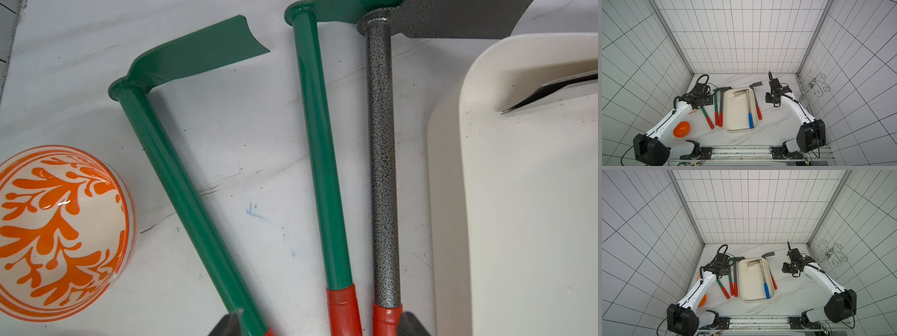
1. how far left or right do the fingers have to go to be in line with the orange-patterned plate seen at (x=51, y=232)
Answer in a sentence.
That's 20.9 centimetres to the left.
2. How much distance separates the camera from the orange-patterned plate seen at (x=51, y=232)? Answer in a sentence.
Its depth is about 22.7 centimetres.
